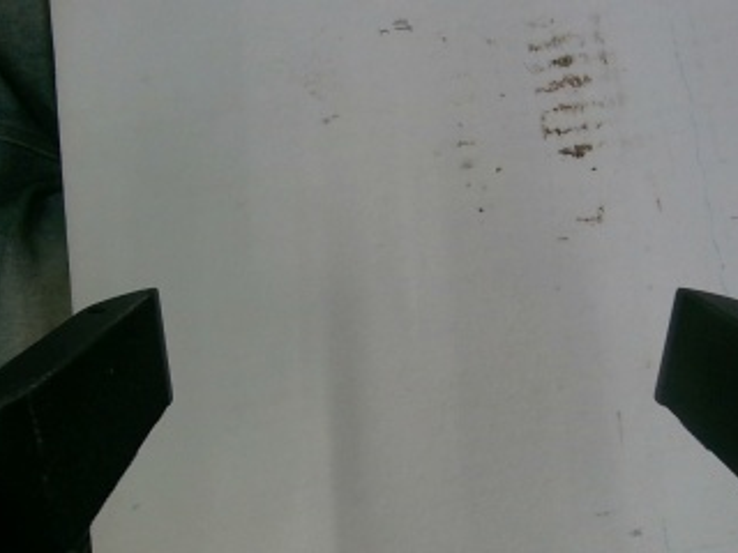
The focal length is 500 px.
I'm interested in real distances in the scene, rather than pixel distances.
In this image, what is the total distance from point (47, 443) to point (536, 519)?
213mm

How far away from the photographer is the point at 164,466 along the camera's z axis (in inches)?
8.26

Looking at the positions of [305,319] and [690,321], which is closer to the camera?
[690,321]

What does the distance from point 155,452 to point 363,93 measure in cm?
18.3

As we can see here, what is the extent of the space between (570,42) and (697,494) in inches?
8.63

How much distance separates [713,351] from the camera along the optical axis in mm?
83

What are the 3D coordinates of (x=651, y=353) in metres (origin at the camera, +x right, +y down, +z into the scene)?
(0.130, 0.036, 0.231)

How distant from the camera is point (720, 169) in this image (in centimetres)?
24.2

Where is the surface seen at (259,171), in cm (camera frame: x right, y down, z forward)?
(-4.9, -4.7, 22.5)

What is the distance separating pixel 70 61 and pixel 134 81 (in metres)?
0.03

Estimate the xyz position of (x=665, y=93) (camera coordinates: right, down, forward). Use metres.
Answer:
(0.144, -0.089, 0.243)

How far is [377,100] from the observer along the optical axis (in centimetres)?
23.3

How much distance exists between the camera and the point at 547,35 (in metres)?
0.24

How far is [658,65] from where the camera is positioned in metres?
0.24

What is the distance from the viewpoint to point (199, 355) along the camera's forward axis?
215mm

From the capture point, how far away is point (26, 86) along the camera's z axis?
340 mm

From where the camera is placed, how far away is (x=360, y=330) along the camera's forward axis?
22.2 cm

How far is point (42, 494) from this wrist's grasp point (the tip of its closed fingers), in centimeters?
7.3

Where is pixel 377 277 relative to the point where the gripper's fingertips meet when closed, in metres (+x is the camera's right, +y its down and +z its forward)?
(-0.005, -0.006, 0.112)

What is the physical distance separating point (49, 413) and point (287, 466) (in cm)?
16.4

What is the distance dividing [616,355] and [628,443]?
39 millimetres

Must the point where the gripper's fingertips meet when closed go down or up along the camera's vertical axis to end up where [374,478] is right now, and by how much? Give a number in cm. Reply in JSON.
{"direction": "down", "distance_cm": 8.1}

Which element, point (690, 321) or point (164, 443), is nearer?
point (690, 321)

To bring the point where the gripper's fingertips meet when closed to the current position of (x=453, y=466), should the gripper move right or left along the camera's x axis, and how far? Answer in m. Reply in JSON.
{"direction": "right", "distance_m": 0.029}

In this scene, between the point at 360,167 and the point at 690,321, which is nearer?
the point at 690,321
